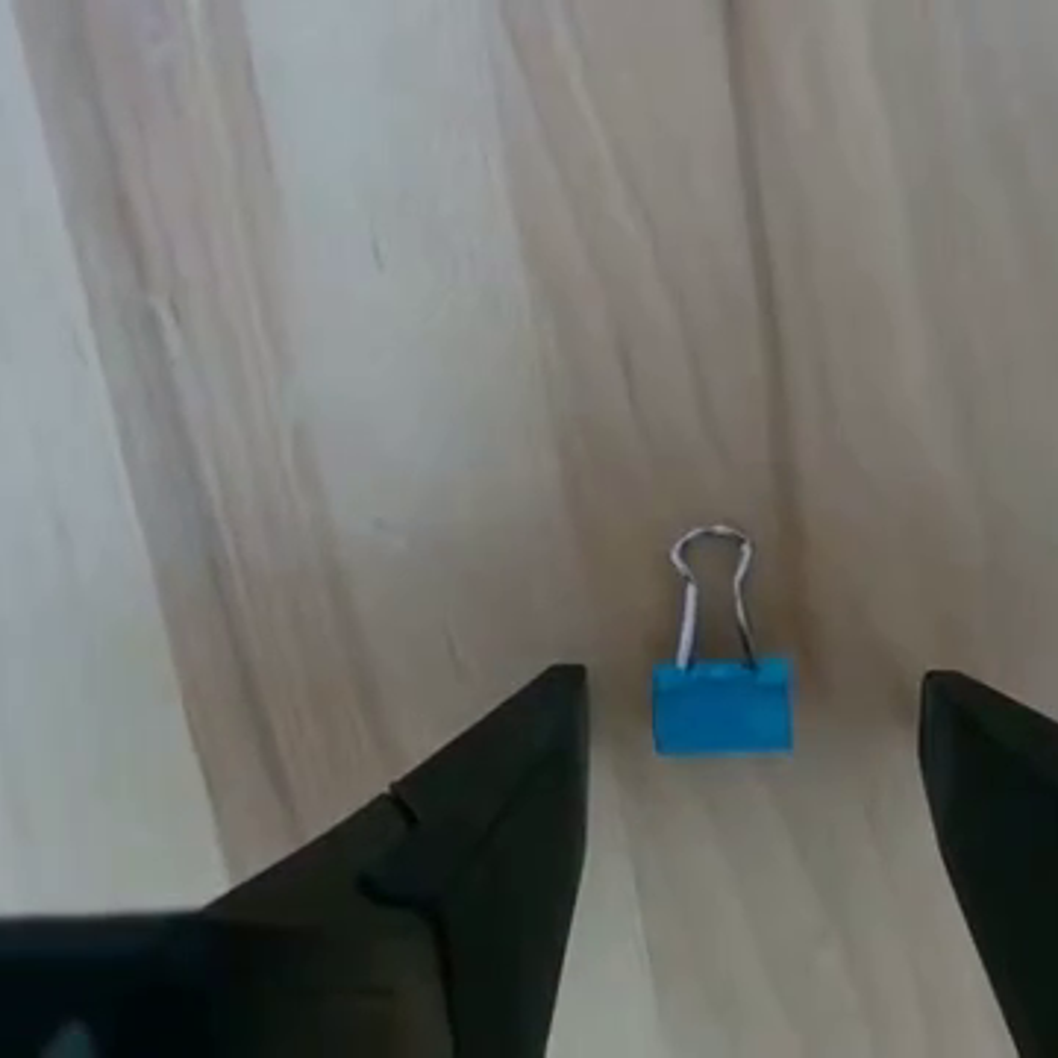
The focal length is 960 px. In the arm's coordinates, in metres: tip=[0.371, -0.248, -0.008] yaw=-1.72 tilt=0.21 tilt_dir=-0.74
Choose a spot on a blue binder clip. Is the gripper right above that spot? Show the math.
Blue binder clip: pixel (718, 700)
Where the gripper would land: (748, 704)
Gap right in the picture ≈ -0.006 m
Gap up in the picture ≈ 0.004 m
Picture right, in the arm's axes = (cos(yaw), sin(yaw)) = (cos(-1.72), sin(-1.72)) = (-0.149, -0.989)
Picture up, in the arm's axes = (-sin(yaw), cos(yaw)) = (0.989, -0.149)
Move = gap right × picture right + gap up × picture up = -0.006 × (-0.149, -0.989) + 0.004 × (0.989, -0.149) = (0.005, 0.005) m
Goal = tip + move = (0.371, -0.248) + (0.005, 0.005) = (0.376, -0.243) m
Length of the move = √(0.005² + 0.005²) = 0.007 m
Lined up (within 0.02 m)? 0.007 < 0.02, so yes
